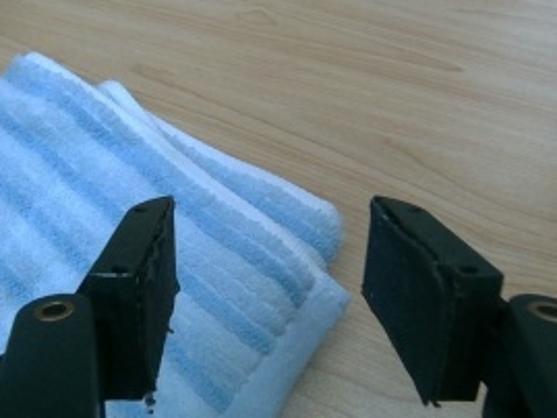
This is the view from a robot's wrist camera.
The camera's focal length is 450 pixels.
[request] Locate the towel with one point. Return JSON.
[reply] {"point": [34, 234]}
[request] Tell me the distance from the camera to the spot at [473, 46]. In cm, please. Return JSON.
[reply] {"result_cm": 22.8}
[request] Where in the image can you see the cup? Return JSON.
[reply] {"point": null}
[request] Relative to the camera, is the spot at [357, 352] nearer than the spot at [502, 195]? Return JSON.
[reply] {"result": true}
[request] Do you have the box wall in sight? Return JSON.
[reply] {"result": false}
